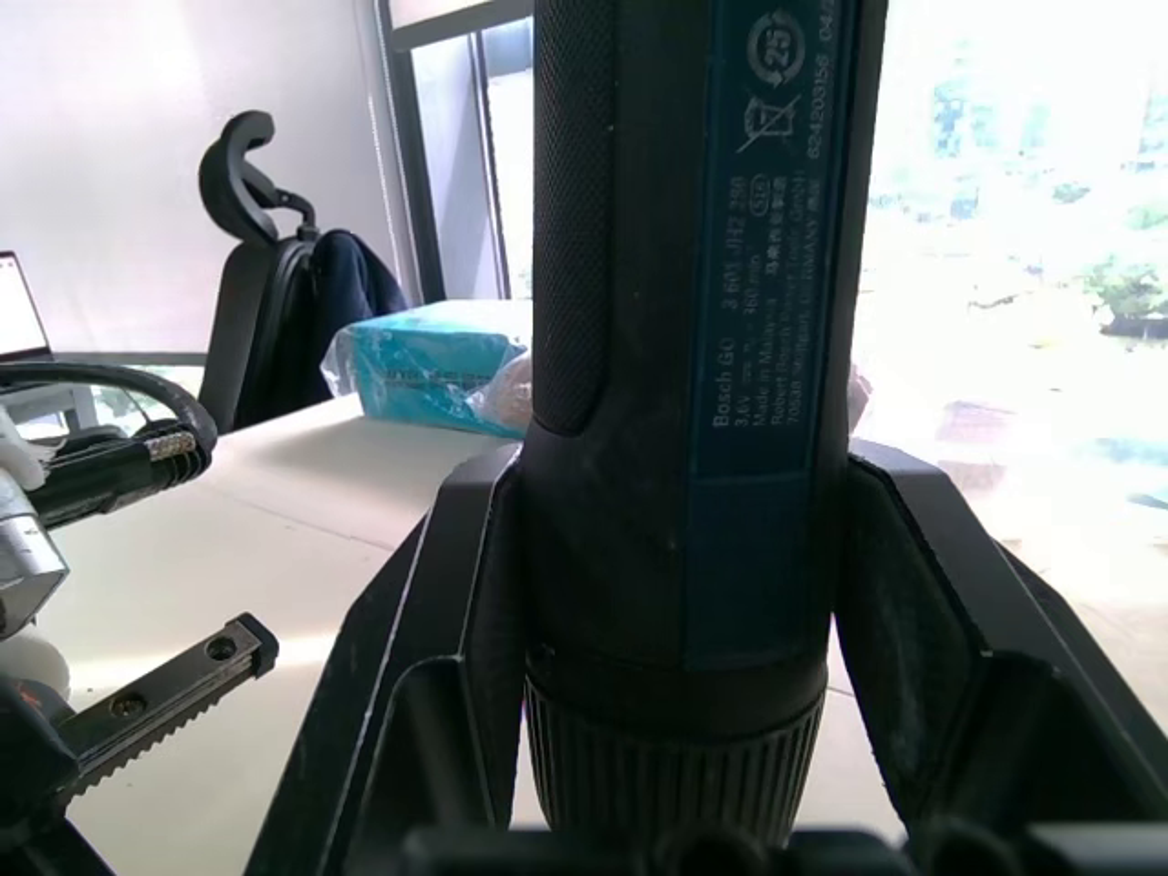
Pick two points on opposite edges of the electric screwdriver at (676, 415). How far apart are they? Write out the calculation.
Actual span ≈ 3.2 cm
Edges: (533, 410), (845, 421)
Span in the image = √((845 - 533)² + (421 - 410)²) = 312 px
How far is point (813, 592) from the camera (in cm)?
7.5
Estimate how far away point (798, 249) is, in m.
0.064
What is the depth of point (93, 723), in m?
0.140
